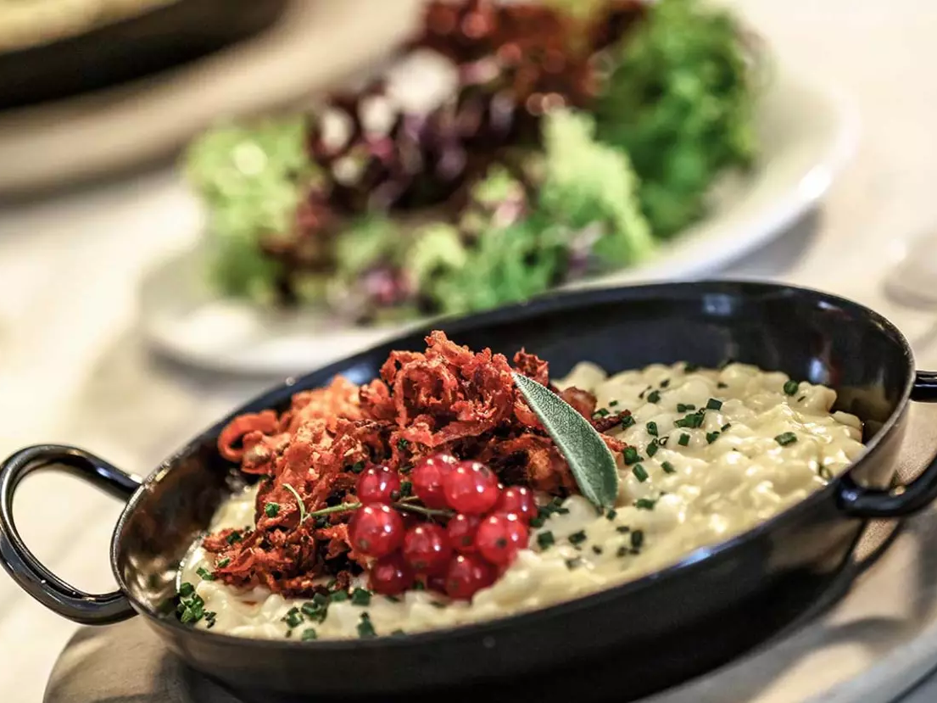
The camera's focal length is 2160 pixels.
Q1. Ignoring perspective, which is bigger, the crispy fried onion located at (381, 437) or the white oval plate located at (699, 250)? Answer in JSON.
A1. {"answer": "white oval plate"}

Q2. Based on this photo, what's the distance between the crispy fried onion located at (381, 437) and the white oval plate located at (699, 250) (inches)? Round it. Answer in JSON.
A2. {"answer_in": 7}

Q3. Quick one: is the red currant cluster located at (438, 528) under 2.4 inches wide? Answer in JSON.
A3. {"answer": true}

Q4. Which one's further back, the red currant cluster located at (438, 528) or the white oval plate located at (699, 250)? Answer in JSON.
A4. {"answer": "white oval plate"}

